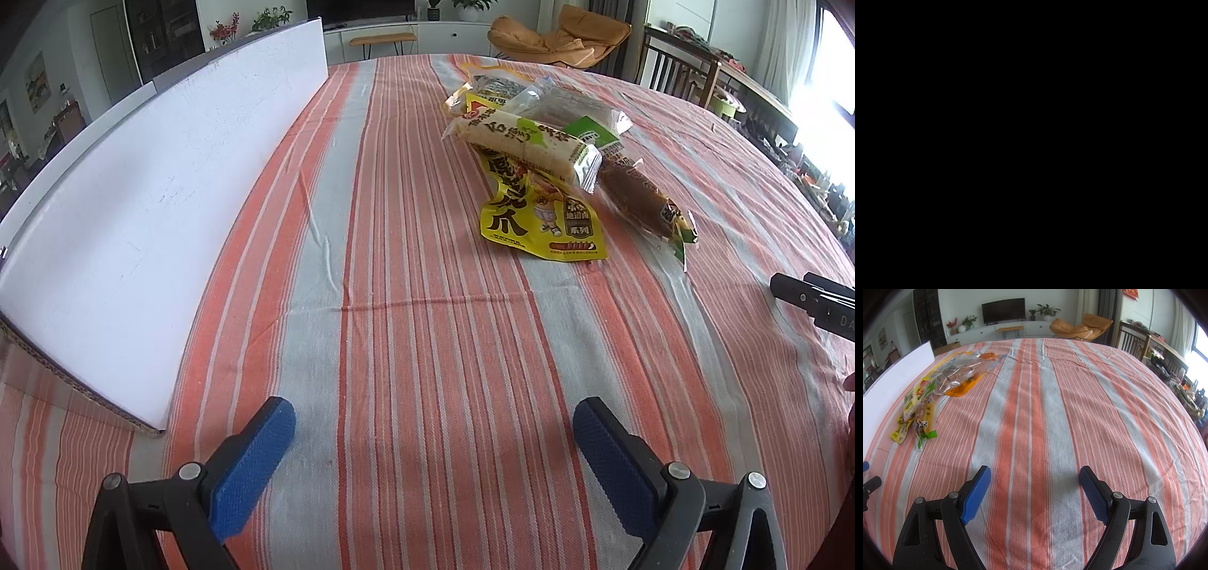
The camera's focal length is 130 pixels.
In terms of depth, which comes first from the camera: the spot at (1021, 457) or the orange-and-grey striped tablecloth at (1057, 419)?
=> The spot at (1021, 457).
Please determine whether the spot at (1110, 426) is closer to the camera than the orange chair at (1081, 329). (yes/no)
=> Yes.
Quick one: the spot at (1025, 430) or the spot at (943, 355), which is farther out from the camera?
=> The spot at (943, 355).
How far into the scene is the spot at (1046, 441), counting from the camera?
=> Approx. 144 mm.
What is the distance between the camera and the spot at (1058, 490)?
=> Approx. 111 mm.
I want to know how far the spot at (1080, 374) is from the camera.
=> Approx. 239 mm.
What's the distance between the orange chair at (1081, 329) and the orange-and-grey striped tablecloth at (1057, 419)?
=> Approx. 1701 mm.
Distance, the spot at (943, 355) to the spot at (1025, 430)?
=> Approx. 593 mm.
